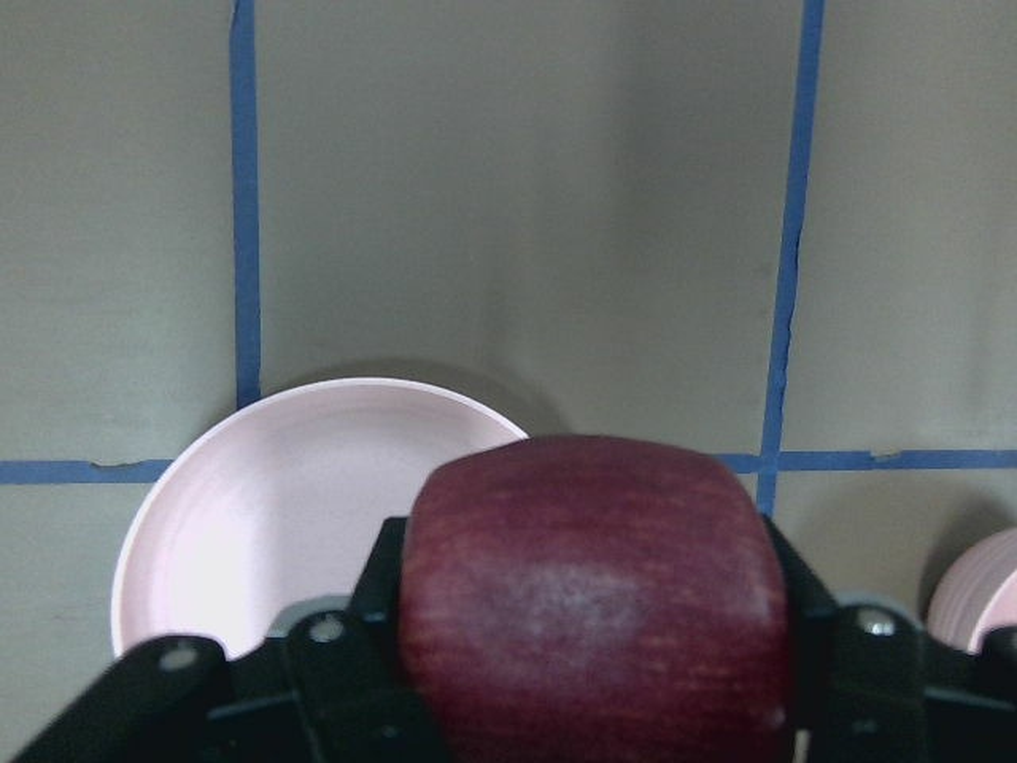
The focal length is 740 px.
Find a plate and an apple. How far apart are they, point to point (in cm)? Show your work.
Plate: at (259, 523), depth ≈ 31.7 cm
Apple: at (595, 604), depth ≈ 11.4 cm
Offset across the image ≈ 12.6 cm
Depth offset = 31.7 − 11.4 = 20.3 cm
Distance = √(offset across the image² + depth offset²) = √(12.6² + 20.3²) = 23.9 cm
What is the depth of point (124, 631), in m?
0.292
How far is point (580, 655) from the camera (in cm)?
11.2
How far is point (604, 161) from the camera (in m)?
0.326
